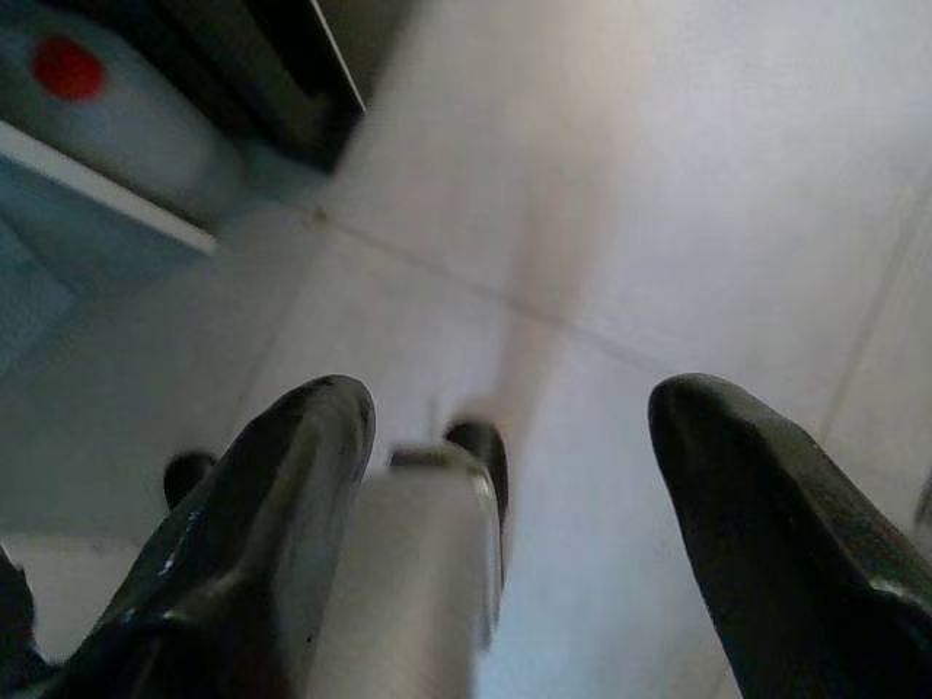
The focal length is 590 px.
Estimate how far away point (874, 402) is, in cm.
60.7
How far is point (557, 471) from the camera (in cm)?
61.4
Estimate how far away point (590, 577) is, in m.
0.604
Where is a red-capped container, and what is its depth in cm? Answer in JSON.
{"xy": [88, 88], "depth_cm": 44.1}
